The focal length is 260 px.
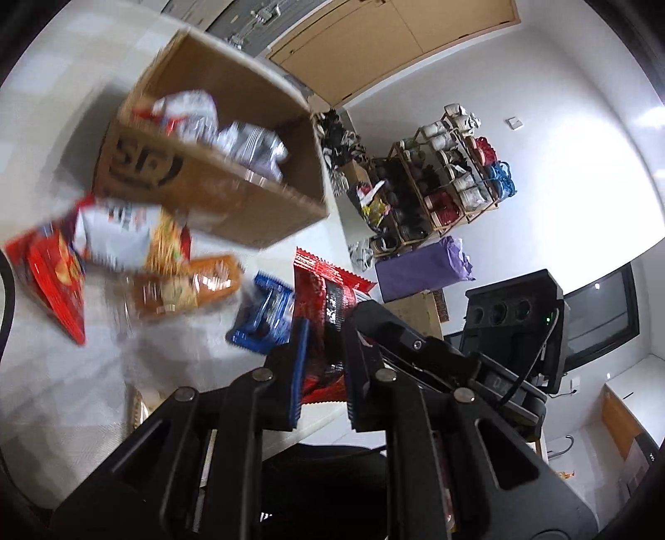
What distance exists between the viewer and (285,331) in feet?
0.819

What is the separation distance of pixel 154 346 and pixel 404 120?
2887 millimetres

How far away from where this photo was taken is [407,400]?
6.1cm

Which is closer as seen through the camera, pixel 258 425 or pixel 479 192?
pixel 258 425

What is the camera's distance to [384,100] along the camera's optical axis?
249.5 cm

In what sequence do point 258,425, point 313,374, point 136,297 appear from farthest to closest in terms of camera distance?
point 136,297, point 313,374, point 258,425

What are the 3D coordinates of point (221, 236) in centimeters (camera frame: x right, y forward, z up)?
(-10.7, 25.1, 3.0)

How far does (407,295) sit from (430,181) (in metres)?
0.924

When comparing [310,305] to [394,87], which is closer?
[310,305]

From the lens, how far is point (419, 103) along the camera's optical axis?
7.329 ft

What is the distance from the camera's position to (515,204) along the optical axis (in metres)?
1.671

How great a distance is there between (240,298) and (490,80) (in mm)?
3046

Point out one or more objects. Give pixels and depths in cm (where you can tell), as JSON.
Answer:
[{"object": "red chips bag", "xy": [54, 270]}, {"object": "red snack packet", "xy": [326, 299], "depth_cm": 13.2}, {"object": "white noodle bag", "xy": [121, 232]}, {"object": "open cardboard box", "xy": [208, 187]}]

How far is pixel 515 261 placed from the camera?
1.665 meters

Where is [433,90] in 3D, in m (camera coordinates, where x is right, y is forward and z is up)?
(1.196, 2.127, 1.918)

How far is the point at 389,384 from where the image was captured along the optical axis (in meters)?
0.069

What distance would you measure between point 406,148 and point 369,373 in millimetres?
2276

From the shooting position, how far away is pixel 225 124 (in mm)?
279
